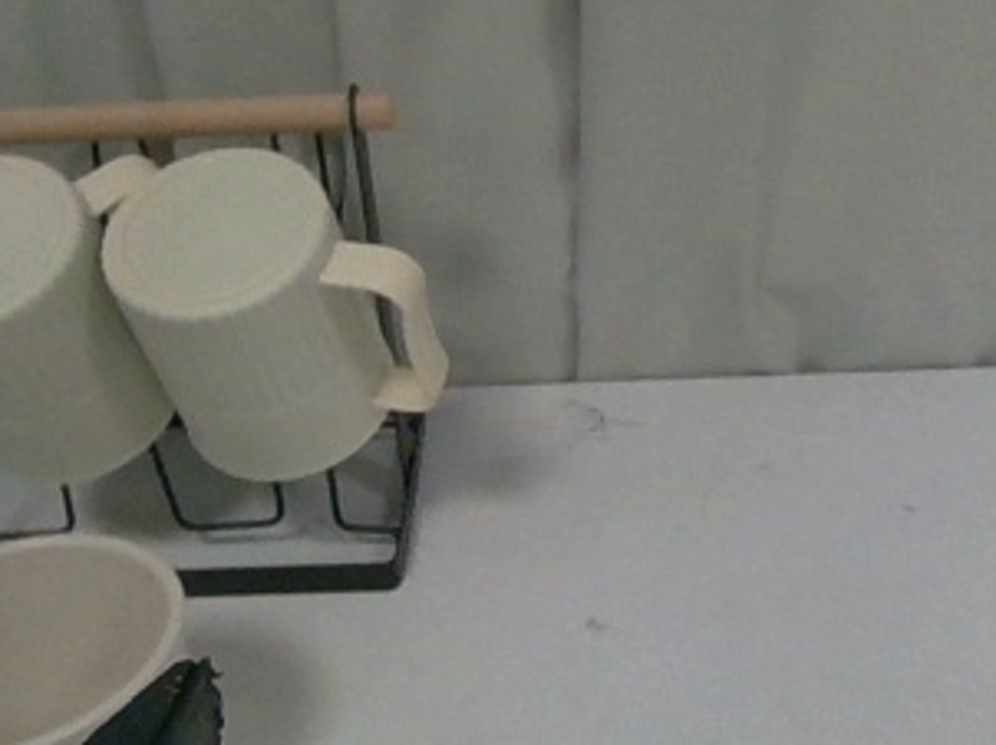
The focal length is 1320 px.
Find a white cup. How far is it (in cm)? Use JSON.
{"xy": [239, 278], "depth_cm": 41.3}
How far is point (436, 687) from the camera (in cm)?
46.3
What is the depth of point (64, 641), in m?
0.414
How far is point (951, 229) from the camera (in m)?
0.583
